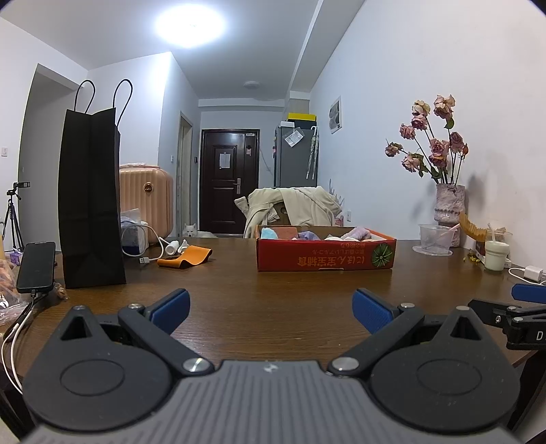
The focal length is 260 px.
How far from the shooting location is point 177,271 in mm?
520

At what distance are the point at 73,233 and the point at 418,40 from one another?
1.616 meters

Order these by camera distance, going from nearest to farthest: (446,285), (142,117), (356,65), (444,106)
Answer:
(446,285) < (444,106) < (356,65) < (142,117)

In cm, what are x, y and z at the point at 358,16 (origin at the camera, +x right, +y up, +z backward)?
(74.8, 184.5, -155.1)

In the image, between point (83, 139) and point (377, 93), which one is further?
point (377, 93)

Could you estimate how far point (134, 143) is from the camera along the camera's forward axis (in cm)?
264.7

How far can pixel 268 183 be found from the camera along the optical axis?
4.997 m

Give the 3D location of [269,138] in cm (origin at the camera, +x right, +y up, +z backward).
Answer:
(-7.3, 178.2, -488.1)

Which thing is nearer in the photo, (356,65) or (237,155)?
(356,65)

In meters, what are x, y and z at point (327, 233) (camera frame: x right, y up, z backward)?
(0.167, -0.015, -0.767)

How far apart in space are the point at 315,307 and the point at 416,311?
302 millimetres

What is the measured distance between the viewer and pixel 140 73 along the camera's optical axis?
8.267ft

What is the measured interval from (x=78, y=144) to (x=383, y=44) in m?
1.827

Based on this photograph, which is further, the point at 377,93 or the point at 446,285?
the point at 377,93

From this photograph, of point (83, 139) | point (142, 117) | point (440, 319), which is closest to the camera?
point (440, 319)

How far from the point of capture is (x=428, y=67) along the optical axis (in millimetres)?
899

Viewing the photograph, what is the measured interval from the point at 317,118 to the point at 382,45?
1986mm

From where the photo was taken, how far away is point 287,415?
0.137ft

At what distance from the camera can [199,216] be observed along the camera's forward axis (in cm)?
495.9

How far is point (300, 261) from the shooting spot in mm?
544

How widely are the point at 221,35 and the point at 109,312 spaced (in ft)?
10.213

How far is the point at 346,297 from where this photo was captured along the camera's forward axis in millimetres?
408

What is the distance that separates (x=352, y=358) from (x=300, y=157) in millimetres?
3396
